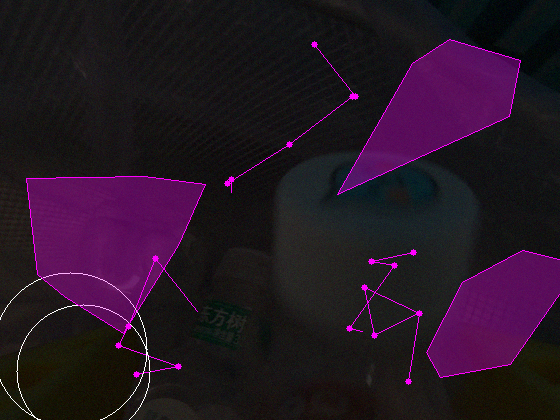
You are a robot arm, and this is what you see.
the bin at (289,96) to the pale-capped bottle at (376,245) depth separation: 42 mm
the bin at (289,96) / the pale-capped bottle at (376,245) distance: 65 mm
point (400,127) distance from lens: 108 mm
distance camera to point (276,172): 152 mm
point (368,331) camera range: 80 mm
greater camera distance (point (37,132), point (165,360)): point (165,360)
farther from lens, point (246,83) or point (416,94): point (246,83)
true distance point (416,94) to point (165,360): 139 mm
